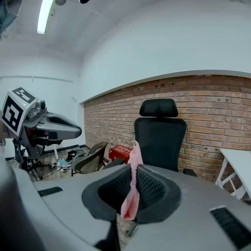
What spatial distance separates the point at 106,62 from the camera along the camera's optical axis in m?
1.263

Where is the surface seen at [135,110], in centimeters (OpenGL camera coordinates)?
(13.6, 22.0, -110.9)

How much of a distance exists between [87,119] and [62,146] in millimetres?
1246

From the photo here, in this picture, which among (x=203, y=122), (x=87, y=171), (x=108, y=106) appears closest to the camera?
(x=203, y=122)

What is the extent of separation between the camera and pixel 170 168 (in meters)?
0.646

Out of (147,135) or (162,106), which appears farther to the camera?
(147,135)

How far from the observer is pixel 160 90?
83.3 cm

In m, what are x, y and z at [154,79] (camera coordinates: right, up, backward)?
(0.317, 0.524, -0.791)

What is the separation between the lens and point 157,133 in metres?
0.786

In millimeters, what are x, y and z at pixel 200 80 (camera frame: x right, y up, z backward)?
(732, 440, -522)

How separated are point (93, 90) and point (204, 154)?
2.154 metres

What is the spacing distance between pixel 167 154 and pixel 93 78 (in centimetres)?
201.2

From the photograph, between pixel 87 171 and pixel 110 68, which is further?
pixel 110 68

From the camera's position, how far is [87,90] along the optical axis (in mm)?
1867

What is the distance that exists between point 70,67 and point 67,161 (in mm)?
2788

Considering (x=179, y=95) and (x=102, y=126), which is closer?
(x=179, y=95)

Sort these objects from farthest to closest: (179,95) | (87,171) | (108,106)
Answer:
1. (108,106)
2. (87,171)
3. (179,95)

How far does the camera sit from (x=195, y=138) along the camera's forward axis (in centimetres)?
62.8

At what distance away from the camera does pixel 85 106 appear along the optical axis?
2.351 metres

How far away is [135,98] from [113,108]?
0.499 meters

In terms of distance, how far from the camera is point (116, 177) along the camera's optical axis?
7.8cm

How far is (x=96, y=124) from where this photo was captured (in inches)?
75.90

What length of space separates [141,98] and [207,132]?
85.8cm
